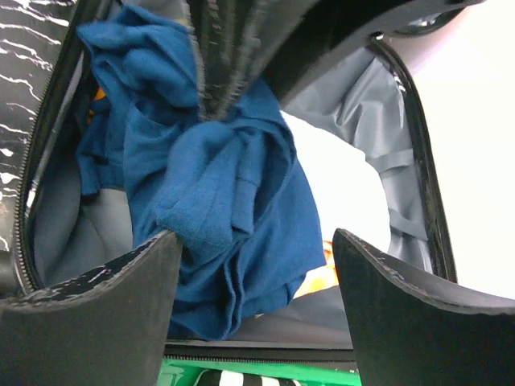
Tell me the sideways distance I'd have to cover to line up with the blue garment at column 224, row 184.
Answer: 14 millimeters left
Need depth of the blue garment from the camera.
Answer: 141 millimeters
